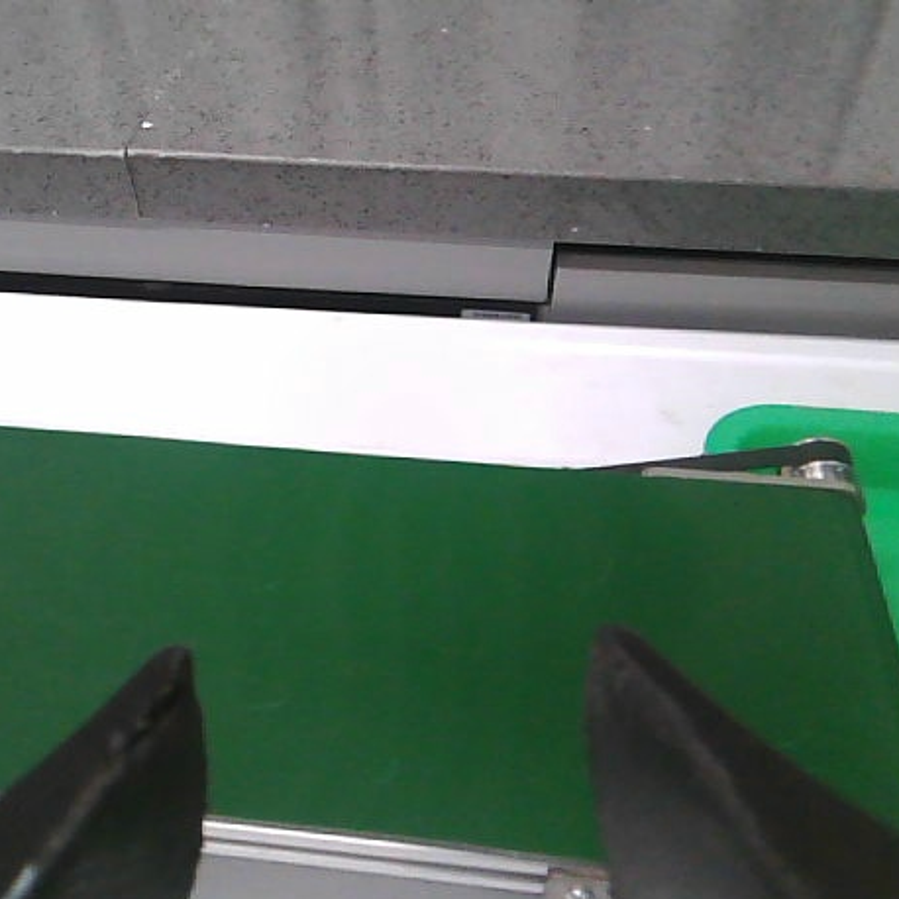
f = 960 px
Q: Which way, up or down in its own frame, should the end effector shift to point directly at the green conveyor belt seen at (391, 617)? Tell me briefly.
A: The gripper should go down.
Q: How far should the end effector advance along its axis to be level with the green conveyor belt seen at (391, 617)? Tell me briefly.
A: About 18.3 cm along the axis.
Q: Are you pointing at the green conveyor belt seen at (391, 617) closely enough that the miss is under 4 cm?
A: no
